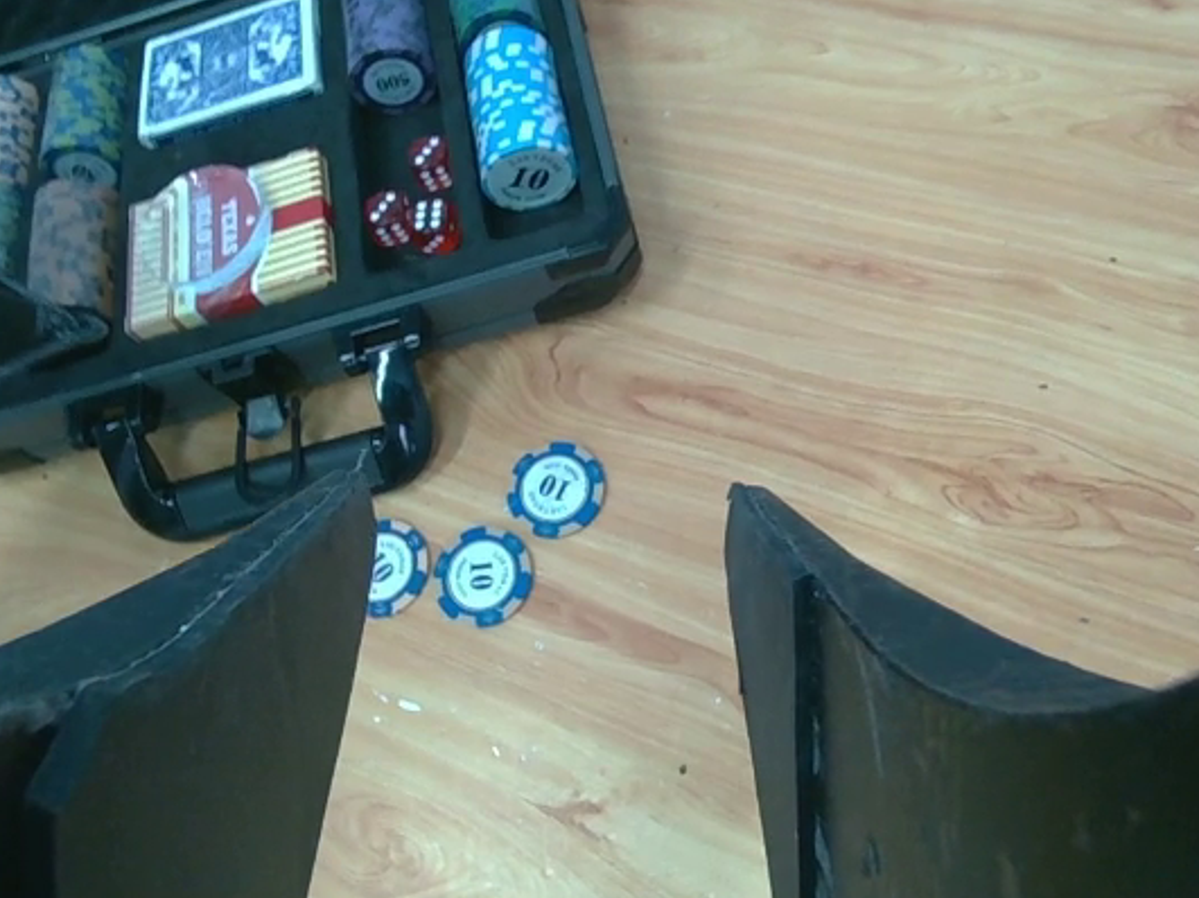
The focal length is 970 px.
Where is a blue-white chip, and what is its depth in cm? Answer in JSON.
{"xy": [556, 497], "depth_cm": 38.4}
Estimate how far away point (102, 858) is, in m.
0.068
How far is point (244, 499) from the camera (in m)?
0.394
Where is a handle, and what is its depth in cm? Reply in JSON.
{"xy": [197, 508], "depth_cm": 39.9}
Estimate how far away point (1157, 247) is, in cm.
37.9
